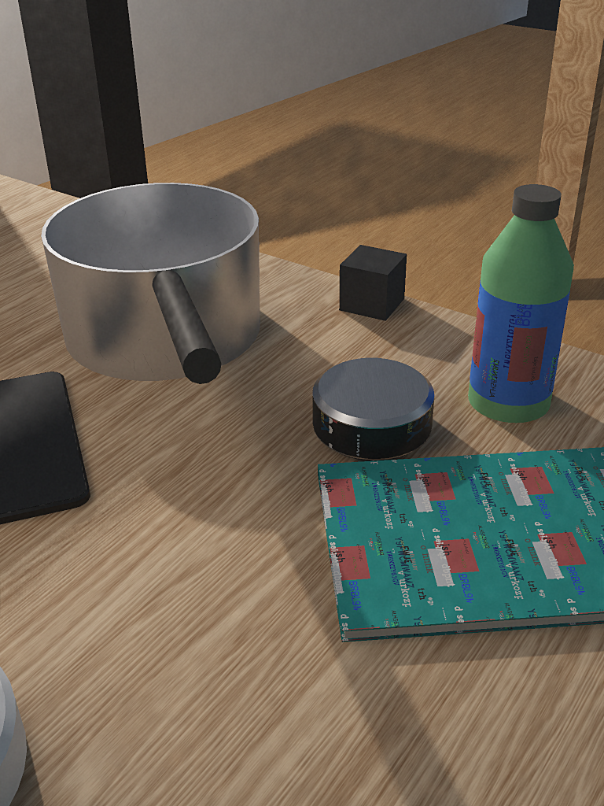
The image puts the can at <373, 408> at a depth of 623 mm.
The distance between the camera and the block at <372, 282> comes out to 775 mm.
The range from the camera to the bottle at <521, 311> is 615 mm.
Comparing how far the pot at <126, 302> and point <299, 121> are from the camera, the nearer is the pot at <126, 302>.
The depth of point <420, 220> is 2934 mm.
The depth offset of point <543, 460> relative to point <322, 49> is -3438 mm.
